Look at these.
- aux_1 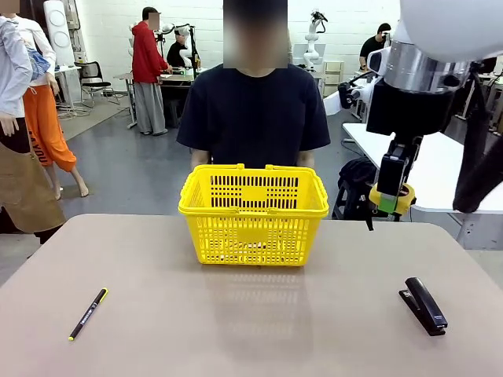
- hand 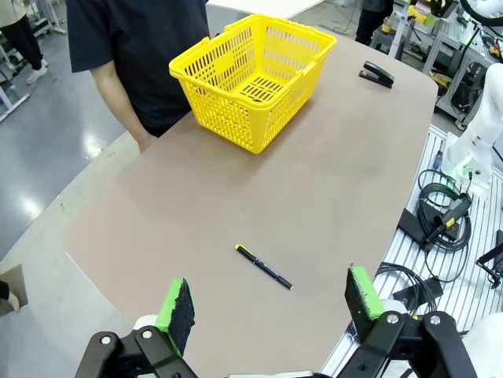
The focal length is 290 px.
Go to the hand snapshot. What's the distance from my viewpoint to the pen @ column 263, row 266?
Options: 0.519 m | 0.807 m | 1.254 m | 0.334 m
0.519 m
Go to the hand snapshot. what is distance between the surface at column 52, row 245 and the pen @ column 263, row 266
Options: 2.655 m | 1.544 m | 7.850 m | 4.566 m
1.544 m
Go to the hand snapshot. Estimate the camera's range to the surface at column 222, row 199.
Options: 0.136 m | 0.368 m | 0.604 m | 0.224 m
0.604 m
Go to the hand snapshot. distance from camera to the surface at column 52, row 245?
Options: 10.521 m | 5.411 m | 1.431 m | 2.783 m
1.431 m
